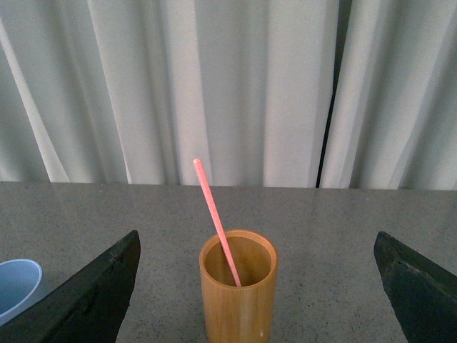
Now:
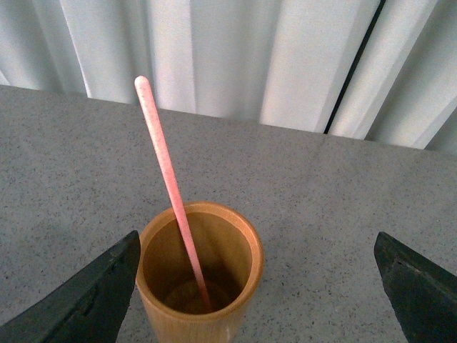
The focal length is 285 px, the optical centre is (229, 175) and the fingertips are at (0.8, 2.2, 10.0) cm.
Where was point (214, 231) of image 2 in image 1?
[244, 250]
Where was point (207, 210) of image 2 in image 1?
[238, 234]
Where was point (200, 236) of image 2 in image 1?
[235, 255]
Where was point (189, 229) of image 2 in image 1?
[228, 247]
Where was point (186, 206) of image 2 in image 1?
[225, 232]
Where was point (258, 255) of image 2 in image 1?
[275, 255]
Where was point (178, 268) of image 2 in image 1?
[223, 279]
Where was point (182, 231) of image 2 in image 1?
[224, 249]
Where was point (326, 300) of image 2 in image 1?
[335, 306]
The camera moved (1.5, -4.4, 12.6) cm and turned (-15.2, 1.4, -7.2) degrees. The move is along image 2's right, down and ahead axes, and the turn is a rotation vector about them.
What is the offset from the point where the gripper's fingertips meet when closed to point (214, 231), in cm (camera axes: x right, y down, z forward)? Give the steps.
Match in image 1: (244, 250)
Lens distortion: small
With the camera's turn undone = (244, 250) rotated by (15.2, -1.4, 7.2) degrees = (232, 174)
Parallax in y = 174 - 231 = -57 px
Pixels from centre = 174 - 175 = -1 px
Depth = (focal length * move down - pixels from centre * move ahead) / parallax = (285 * (-4.4) - (-1) * 12.6) / (-57) = (-1254 - (-12.6)) / (-57) = -1241.4 / (-57) = 21.8 cm
Right of the camera = (x - centre x) * depth / focal length = (214 - 229) * 21.8 / 285 = -1.1 cm
Down from the camera = (y - centre y) * depth / focal length = (231 - 175) * 21.8 / 285 = 4.3 cm
Offset = (right, down, depth) - fingertips = (-1.1, 4.3, 21.8) - (0.8, 2.2, 10.0) = (-1.9, 2.1, 11.8) cm
Between the fingers? no
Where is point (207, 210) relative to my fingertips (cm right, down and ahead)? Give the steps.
Match in image 1: (238, 234)
Lens distortion: small
With the camera's turn undone = (238, 234) rotated by (15.2, -1.4, 7.2) degrees = (228, 158)
Parallax in y = 158 - 210 = -52 px
Pixels from centre = 158 - 175 = -17 px
Depth = (focal length * move down - pixels from centre * move ahead) / parallax = (285 * (-4.4) - (-17) * 12.6) / (-52) = (-1254 - (-214.2)) / (-52) = -1039.8 / (-52) = 20.0 cm
Right of the camera = (x - centre x) * depth / focal length = (207 - 229) * 20.0 / 285 = -1.5 cm
Down from the camera = (y - centre y) * depth / focal length = (210 - 175) * 20.0 / 285 = 2.5 cm
Offset = (right, down, depth) - fingertips = (-1.5, 2.5, 20.0) - (0.8, 2.2, 10.0) = (-2.3, 0.3, 10.0) cm
Between the fingers? no
